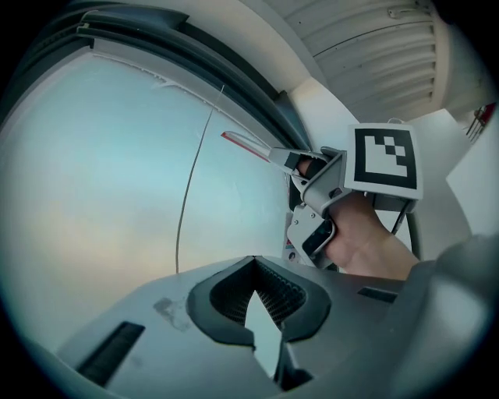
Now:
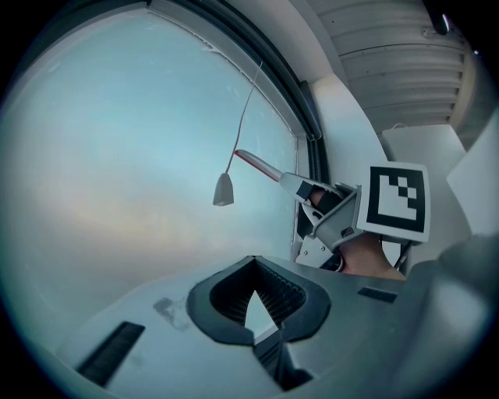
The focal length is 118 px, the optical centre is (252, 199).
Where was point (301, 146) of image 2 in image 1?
hidden
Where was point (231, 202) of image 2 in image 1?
hidden
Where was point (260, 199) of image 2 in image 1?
hidden
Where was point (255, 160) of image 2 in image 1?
moved
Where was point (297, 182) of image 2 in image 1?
moved
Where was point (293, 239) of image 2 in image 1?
hidden
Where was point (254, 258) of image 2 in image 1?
on the gripper
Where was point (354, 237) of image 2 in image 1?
on the gripper
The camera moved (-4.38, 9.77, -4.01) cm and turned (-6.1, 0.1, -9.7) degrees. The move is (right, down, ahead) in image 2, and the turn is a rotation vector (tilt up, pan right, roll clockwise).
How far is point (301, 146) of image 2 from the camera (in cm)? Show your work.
Match in image 1: hidden, so can't triangulate
Estimated depth: about 47.4 cm
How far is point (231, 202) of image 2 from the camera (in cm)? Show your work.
Match in image 1: hidden, so can't triangulate
Estimated depth: about 20.9 cm
